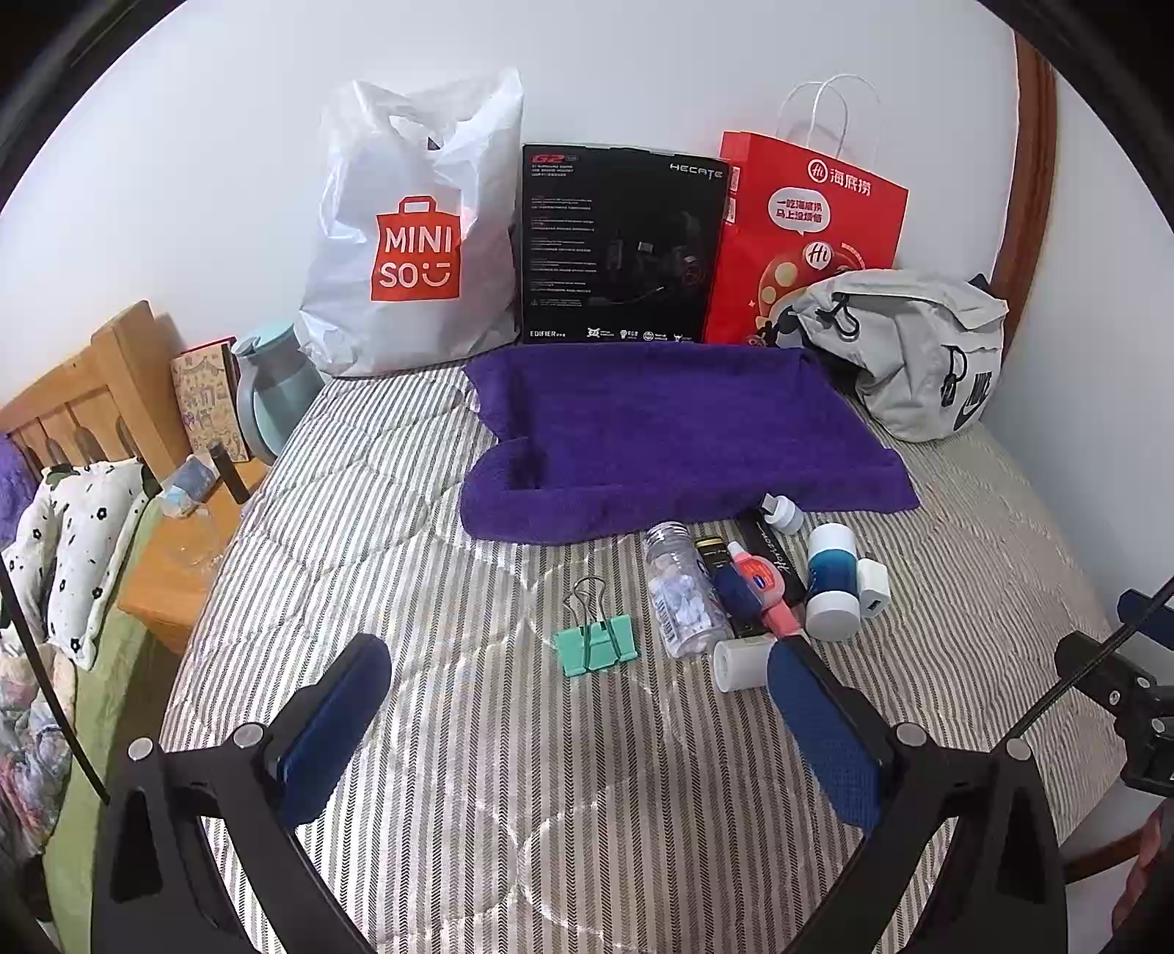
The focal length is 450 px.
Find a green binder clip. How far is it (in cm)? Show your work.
Pixel: (601, 641)
Edge pixels: (560, 631), (625, 615)
Size in the image = √((625 - 560)² + (631 - 615)²) = 67 px
Physical size ≈ 3.6 cm
Depth = focal length × physical size / size in the image = 450 × 3.6 / 67 = 24.2 cm
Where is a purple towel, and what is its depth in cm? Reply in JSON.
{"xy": [613, 439], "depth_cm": 37.3}
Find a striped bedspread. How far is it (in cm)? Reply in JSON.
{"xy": [511, 806], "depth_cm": 18.4}
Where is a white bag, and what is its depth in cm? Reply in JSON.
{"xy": [409, 282], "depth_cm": 36.2}
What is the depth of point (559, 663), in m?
0.24
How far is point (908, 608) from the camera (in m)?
0.26
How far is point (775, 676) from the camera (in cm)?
10.3
